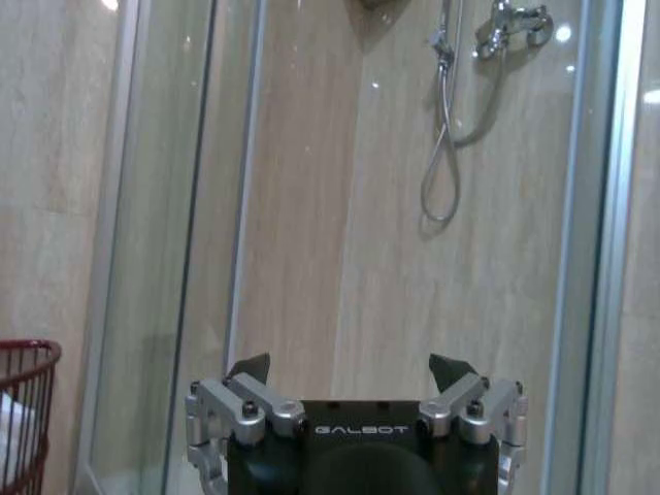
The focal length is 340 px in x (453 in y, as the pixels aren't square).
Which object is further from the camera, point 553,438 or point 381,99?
point 381,99

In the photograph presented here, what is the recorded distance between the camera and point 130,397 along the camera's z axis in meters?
0.792

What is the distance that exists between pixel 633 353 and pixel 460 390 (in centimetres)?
92.5

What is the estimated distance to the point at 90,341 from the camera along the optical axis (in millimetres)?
724

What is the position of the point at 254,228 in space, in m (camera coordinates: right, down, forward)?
(-0.252, -0.057, 1.041)

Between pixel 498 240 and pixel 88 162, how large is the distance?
106.8 cm

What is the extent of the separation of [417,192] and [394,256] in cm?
18.9

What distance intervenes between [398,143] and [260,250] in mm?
596

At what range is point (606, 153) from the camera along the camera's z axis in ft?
1.764

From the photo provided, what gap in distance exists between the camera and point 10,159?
2.086 feet

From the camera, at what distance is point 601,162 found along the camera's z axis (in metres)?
0.537

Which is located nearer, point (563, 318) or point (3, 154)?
point (563, 318)

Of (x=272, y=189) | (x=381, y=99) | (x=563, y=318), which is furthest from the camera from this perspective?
(x=381, y=99)

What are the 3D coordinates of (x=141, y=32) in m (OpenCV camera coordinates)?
(-0.437, -0.371, 0.751)

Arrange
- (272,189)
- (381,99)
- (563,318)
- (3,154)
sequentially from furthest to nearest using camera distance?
(381,99)
(272,189)
(3,154)
(563,318)

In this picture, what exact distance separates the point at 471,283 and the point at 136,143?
0.954 metres

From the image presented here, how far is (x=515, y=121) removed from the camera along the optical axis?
101.0 cm

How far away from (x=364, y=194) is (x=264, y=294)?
1.665 feet

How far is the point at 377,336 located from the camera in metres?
1.241

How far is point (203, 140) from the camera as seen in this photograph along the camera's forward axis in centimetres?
53.2

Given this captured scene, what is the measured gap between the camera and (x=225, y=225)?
0.508 m

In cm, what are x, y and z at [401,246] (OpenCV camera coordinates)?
(23.8, -1.6, 121.3)
